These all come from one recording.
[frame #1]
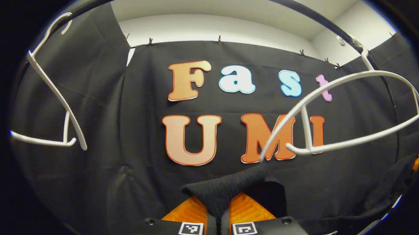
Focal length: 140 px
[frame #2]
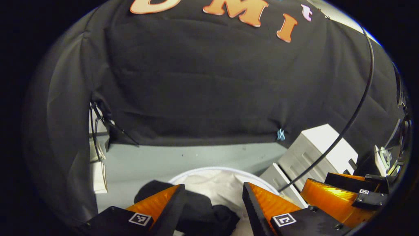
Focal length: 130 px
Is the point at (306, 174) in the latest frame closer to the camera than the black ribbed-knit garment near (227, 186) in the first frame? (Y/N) N
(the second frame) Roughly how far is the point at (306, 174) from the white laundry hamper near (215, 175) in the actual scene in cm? 44.5
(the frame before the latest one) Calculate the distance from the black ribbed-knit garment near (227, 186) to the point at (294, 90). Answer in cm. 89.5
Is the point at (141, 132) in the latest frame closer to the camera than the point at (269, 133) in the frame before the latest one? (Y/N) N
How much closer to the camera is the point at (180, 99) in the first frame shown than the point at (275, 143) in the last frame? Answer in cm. 48.7
